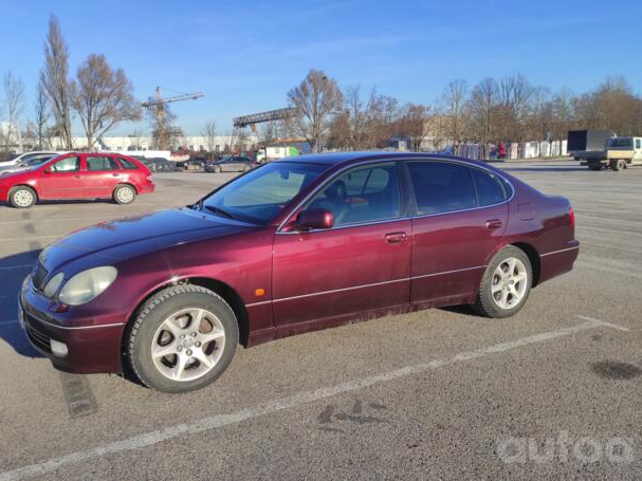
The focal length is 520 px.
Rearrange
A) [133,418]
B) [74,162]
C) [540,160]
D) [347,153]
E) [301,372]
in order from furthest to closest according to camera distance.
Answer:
[540,160]
[74,162]
[347,153]
[301,372]
[133,418]

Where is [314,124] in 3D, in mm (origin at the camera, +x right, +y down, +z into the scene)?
(-855, -15624, 69495)

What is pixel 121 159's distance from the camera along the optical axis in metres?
15.8

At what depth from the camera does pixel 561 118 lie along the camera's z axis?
226 ft

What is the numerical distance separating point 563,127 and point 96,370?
248 ft

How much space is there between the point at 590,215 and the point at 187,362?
37.5ft

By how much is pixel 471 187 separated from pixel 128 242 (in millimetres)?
3010

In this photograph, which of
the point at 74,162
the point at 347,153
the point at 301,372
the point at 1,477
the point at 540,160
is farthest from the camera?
the point at 540,160

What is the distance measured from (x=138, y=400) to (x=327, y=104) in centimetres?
6885

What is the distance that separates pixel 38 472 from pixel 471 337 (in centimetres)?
328

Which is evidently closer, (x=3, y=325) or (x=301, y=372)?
(x=301, y=372)

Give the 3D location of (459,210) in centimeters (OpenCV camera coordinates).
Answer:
(122, -26, 456)

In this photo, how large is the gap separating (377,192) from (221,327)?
168cm

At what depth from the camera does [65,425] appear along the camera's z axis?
120 inches

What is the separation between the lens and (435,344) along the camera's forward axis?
4277 millimetres

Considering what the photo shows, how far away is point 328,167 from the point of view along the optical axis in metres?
4.22

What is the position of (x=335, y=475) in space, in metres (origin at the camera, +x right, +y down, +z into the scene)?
(0.07, 1.17, 2.59)

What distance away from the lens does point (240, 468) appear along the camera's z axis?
2.64 meters

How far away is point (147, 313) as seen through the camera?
3.26 meters

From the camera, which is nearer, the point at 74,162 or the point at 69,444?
the point at 69,444

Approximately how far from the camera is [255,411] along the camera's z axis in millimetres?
3197

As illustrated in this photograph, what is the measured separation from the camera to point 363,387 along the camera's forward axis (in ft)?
11.5

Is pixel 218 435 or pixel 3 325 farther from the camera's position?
pixel 3 325
